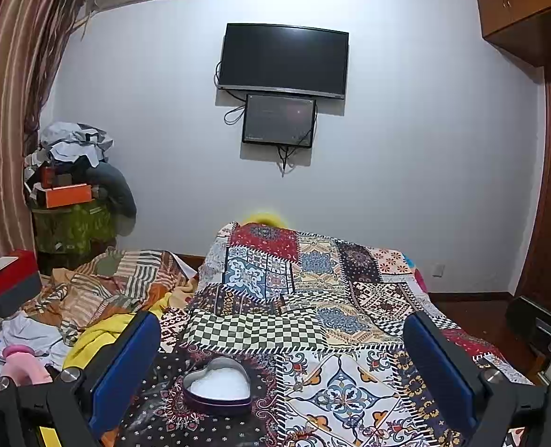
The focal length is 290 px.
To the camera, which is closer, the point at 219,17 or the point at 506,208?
the point at 219,17

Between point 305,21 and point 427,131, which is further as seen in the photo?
point 427,131

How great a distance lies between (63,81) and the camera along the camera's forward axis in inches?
60.50

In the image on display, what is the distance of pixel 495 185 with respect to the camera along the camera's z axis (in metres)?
1.66

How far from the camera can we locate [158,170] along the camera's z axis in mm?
1700

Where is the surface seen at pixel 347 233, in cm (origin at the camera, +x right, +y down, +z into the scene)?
(45.3, 6.1, 178.6)

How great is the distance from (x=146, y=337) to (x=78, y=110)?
2191 mm

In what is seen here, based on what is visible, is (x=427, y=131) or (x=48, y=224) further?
(x=427, y=131)

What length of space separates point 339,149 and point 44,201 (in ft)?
5.67

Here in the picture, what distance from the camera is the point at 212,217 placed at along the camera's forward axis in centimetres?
177.8

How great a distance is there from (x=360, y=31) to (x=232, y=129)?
102.5cm

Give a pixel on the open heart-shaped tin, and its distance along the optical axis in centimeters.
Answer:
(217, 387), 35.7 centimeters

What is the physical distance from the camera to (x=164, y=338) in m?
0.48

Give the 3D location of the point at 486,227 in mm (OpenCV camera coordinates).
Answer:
(1567, 20, 1735)

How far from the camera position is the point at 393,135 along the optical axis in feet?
5.30

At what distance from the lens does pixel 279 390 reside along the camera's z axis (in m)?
0.39

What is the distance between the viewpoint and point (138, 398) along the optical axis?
1.149ft

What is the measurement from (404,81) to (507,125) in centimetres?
93.1
